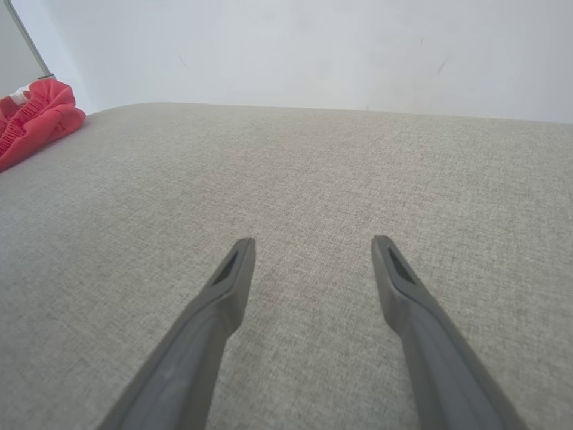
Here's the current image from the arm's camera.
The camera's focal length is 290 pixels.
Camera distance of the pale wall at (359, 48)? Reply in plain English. About 43.5 centimeters.
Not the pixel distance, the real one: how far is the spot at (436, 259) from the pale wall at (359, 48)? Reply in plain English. Roughly 43.0 centimeters in a straight line.
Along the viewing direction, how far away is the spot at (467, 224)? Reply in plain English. 11.9 centimeters.
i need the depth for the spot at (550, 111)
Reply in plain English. 33.3 centimeters, roughly.
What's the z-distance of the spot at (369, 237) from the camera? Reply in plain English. 12.3 centimeters from the camera.
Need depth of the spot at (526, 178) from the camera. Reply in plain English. Close to 13.7 centimeters.
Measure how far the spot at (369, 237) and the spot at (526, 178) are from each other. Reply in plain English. Straight line: 9.5 centimeters.
